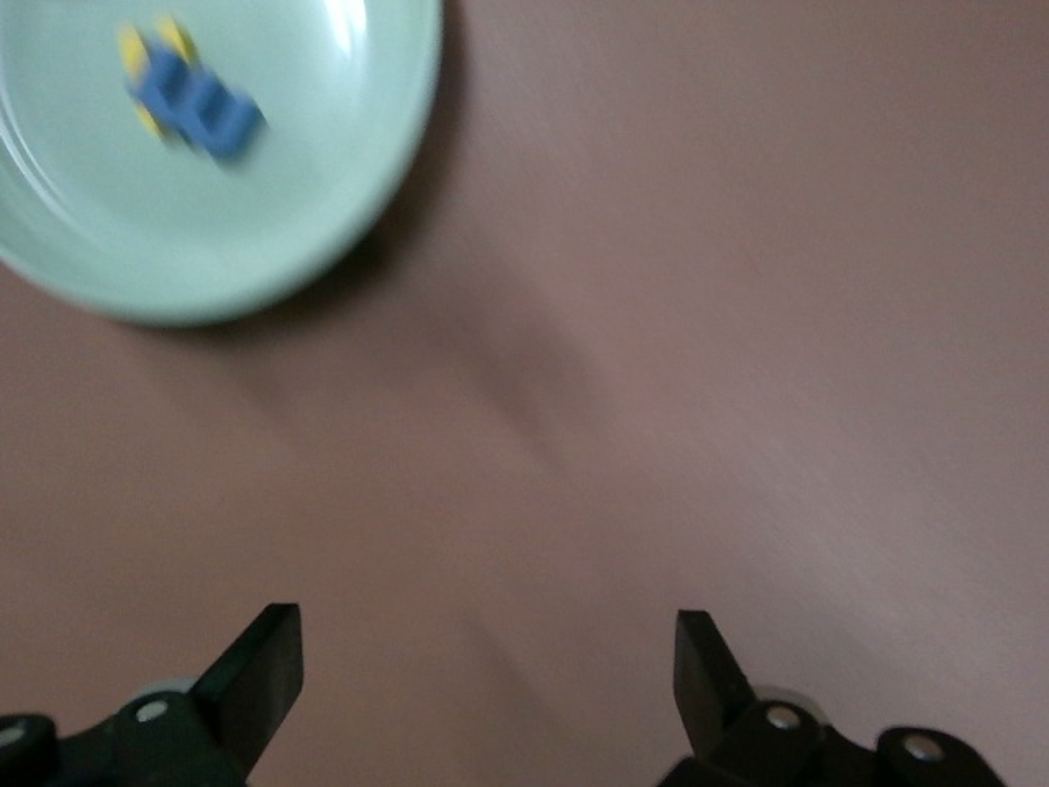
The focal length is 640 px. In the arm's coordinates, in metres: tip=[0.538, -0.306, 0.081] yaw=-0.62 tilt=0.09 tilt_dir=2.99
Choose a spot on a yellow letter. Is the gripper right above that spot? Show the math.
Yellow letter: pixel (135, 51)
Spot straight below the gripper: (521, 529)
Error right in the image ≈ -0.132 m
Error up in the image ≈ 0.180 m
Image right, in the arm's axes = (cos(yaw), sin(yaw)) = (cos(-0.62), sin(-0.62)) = (0.814, -0.581)
Image up, in the arm's axes = (-sin(yaw), cos(yaw)) = (0.581, 0.814)
Move = error right * image right + error up * image up = -0.132 * (0.814, -0.581) + 0.180 * (0.581, 0.814) = (-0.003, 0.223) m
New position = tip + move = (0.538, -0.306) + (-0.003, 0.223) = (0.535, -0.083) m
Length of the move = sqrt((-0.003)^2 + 0.223^2) = 0.223 m
Lined up (within 0.02 m)? 0.223 >= 0.02, so no
